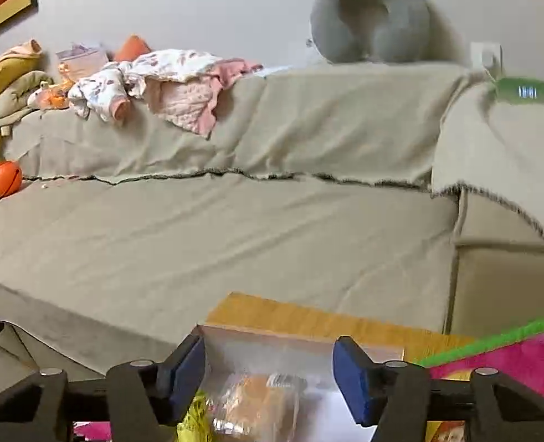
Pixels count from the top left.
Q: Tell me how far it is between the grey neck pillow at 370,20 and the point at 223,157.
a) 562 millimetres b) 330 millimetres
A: a) 562 millimetres
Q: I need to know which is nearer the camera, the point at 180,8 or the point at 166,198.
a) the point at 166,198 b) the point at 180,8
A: a) the point at 166,198
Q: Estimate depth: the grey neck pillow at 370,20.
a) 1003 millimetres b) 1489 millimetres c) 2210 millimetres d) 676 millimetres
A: a) 1003 millimetres
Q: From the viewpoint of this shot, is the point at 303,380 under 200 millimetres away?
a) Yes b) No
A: b) No
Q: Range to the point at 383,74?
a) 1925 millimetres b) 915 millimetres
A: b) 915 millimetres
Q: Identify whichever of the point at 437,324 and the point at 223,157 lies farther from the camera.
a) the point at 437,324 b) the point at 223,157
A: b) the point at 223,157
